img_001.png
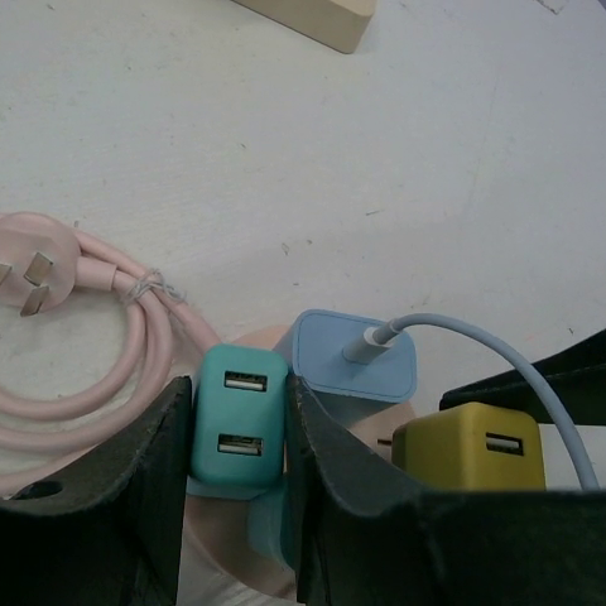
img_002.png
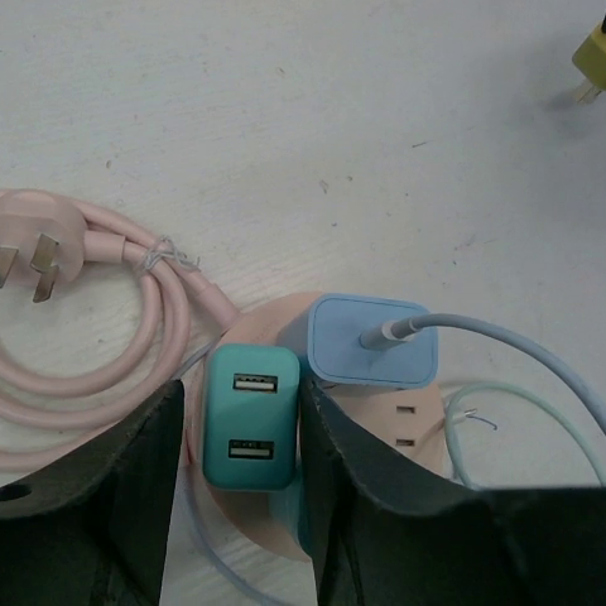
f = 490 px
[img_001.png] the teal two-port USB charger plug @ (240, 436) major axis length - 39 mm
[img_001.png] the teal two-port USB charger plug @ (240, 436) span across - 24 mm
